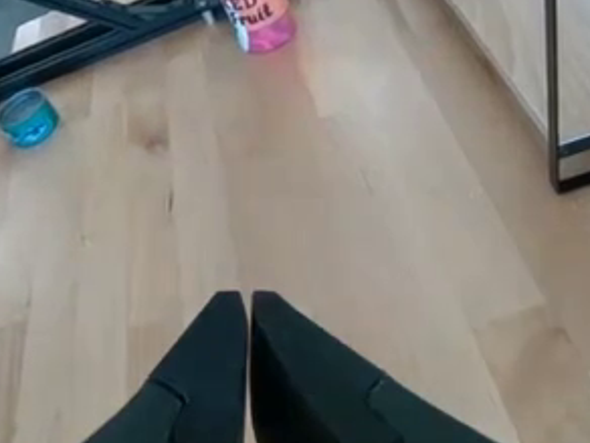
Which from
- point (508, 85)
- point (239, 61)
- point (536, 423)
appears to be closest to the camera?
point (536, 423)

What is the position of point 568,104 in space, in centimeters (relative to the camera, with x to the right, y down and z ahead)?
(17.6, -7.7, 45.8)

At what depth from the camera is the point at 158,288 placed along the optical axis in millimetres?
517

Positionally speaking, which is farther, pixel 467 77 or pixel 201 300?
pixel 467 77

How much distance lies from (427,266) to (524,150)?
0.118 meters

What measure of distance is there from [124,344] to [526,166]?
0.321m

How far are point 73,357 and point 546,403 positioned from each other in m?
0.327

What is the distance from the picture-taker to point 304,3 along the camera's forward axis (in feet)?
2.360

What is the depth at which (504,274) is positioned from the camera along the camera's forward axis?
44.3 cm

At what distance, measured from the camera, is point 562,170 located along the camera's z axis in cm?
46.5

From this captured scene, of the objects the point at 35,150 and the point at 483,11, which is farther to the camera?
the point at 35,150

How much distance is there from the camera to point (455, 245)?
0.467m

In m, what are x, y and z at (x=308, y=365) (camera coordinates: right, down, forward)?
(0.001, 0.018, 0.086)

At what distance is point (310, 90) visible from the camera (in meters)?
0.621

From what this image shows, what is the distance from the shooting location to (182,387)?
6.9cm

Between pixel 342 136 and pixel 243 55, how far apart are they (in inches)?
7.30

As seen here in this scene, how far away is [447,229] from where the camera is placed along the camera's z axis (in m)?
0.477

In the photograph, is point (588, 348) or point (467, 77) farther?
point (467, 77)

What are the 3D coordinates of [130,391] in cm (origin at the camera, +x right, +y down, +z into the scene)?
(-11.9, 12.2, 46.2)

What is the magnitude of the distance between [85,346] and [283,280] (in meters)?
0.165

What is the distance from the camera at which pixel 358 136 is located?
0.562 m

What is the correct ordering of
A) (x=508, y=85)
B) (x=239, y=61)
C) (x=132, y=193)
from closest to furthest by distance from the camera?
(x=508, y=85)
(x=132, y=193)
(x=239, y=61)

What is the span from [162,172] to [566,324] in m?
0.358
